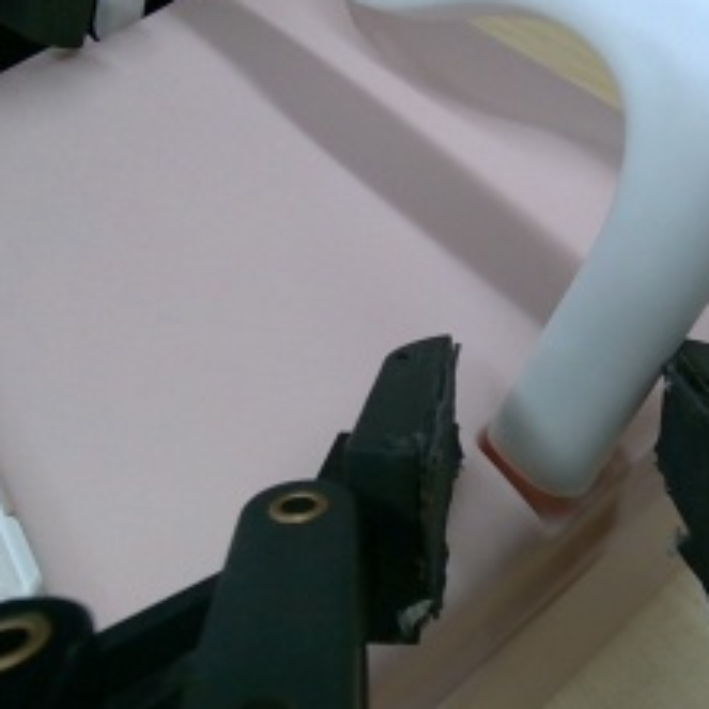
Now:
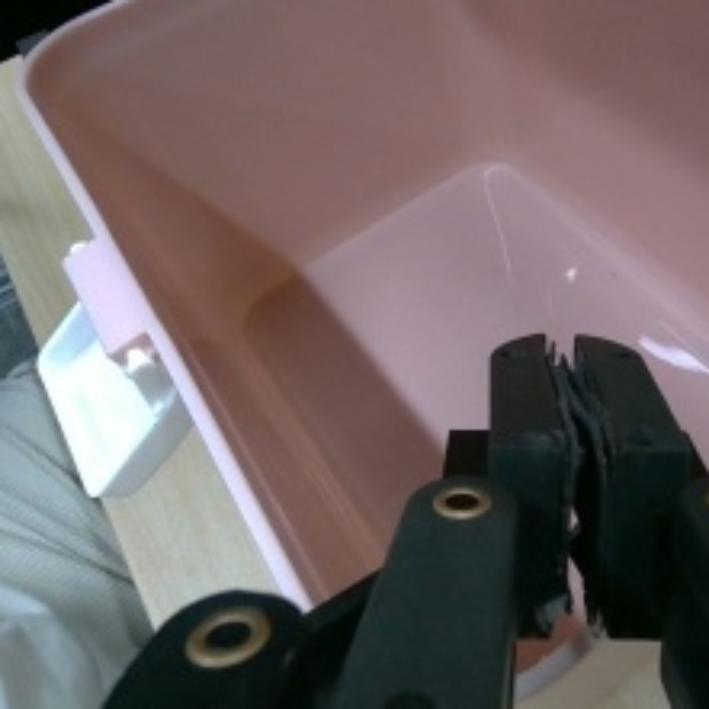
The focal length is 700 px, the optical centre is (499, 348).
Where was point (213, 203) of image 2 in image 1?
hidden
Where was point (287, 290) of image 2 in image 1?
hidden
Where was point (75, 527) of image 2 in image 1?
hidden
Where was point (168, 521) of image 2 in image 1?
hidden
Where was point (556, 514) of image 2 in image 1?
on the gripper
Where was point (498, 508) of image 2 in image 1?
on the gripper
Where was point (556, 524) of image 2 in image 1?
on the gripper
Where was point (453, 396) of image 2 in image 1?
hidden
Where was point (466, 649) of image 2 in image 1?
on the gripper
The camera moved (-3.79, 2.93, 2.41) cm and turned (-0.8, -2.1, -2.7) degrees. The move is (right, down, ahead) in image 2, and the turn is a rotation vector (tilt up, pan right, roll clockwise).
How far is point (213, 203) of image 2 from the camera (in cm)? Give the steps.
Same point in image 1: hidden, so can't triangulate
Depth by eye ≈ 25.7 cm
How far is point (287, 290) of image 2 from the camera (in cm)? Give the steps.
Same point in image 1: hidden, so can't triangulate
Depth by eye ≈ 29.7 cm
